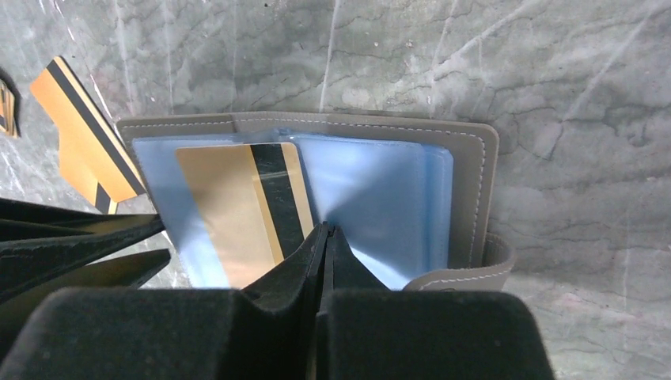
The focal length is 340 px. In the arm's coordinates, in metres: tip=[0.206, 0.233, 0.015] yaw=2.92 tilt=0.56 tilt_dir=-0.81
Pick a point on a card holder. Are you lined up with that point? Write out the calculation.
Card holder: pixel (471, 148)
Where the gripper would land: (336, 221)
Error right in the picture ≈ 0.050 m
Error up in the picture ≈ 0.048 m
Picture right, in the arm's axes = (cos(yaw), sin(yaw)) = (cos(2.92), sin(2.92)) = (-0.976, 0.220)
Picture up, in the arm's axes = (-sin(yaw), cos(yaw)) = (-0.220, -0.976)
Move = error right × picture right + error up × picture up = 0.050 × (-0.976, 0.220) + 0.048 × (-0.220, -0.976) = (-0.059, -0.036) m
Goal = tip + move = (0.206, 0.233) + (-0.059, -0.036) = (0.147, 0.197) m
Distance to move = √((-0.059)² + (-0.036)²) = 0.069 m
Lined up (within 0.02 m)? 0.069 ≥ 0.02, so no
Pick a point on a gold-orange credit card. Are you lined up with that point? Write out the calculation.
Gold-orange credit card: pixel (94, 152)
Where the gripper would land: (336, 221)
Error right in the picture ≈ -0.171 m
Error up in the picture ≈ -0.001 m
Picture right, in the arm's axes = (cos(yaw), sin(yaw)) = (cos(2.92), sin(2.92)) = (-0.976, 0.220)
Picture up, in the arm's axes = (-sin(yaw), cos(yaw)) = (-0.220, -0.976)
Move = error right × picture right + error up × picture up = -0.171 × (-0.976, 0.220) + (-0.001) × (-0.220, -0.976) = (0.167, -0.037) m
Goal = tip + move = (0.206, 0.233) + (0.167, -0.037) = (0.373, 0.196) m
Distance to move = √(0.167² + (-0.037)²) = 0.171 m
Lined up (within 0.02 m)? 0.171 ≥ 0.02, so no
